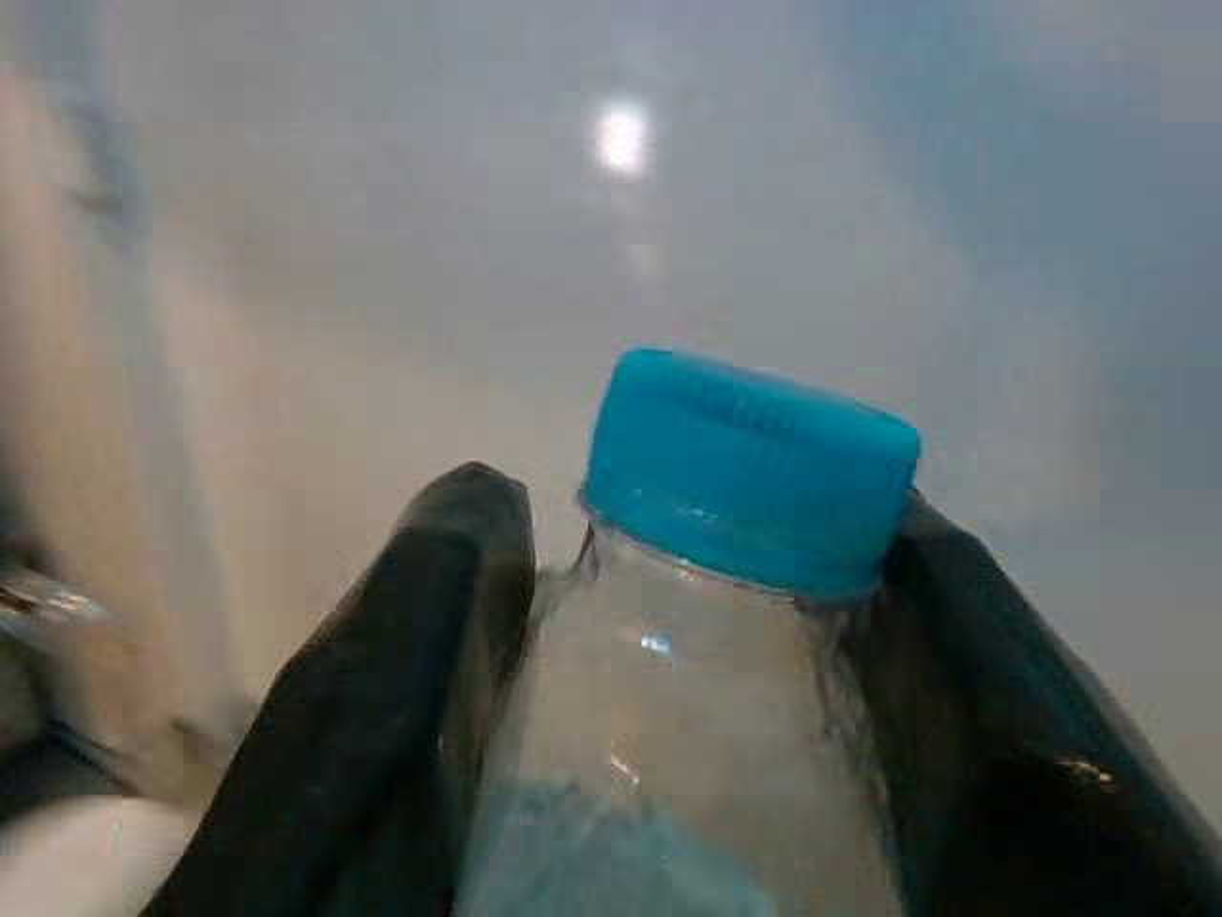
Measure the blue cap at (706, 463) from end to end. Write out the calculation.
True size: about 3.1 cm
Edge pixels: (596, 432), (897, 518)
Size in pixels = sqrt((897 - 596)^2 + (518 - 432)^2) = 313 px
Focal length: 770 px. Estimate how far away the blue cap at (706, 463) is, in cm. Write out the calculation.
Distance = focal length * true size / size in pixels = 770 * 3.1 / 313 = 7.6 cm
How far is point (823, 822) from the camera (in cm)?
7.4
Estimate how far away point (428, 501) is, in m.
0.081
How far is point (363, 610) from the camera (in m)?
0.065
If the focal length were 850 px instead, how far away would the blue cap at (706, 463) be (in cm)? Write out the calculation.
Distance = focal length * true size / size in pixels = 850 * 3.1 / 313 = 8.4 cm
